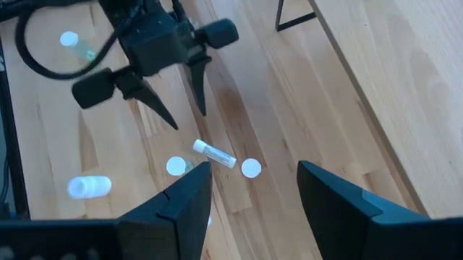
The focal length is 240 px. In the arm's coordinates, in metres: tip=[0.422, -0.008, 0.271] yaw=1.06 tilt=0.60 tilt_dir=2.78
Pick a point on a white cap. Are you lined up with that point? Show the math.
White cap: pixel (251, 168)
Where the gripper would land if lowered vertically: (260, 181)
Gap right in the picture ≈ -0.014 m
Gap up in the picture ≈ 0.021 m
Picture right, in the arm's axes = (cos(yaw), sin(yaw)) = (cos(1.06), sin(1.06)) = (0.489, 0.872)
Picture up, in the arm's axes = (-sin(yaw), cos(yaw)) = (-0.872, 0.489)
Move = gap right × picture right + gap up × picture up = -0.014 × (0.489, 0.872) + 0.021 × (-0.872, 0.489) = (-0.025, -0.002) m
Target = tip + move = (0.422, -0.008) + (-0.025, -0.002) = (0.397, -0.010) m
Length of the move = √((-0.025)² + (-0.002)²) = 0.025 m
Lined up (within 0.02 m)? 0.025 ≥ 0.02, so no
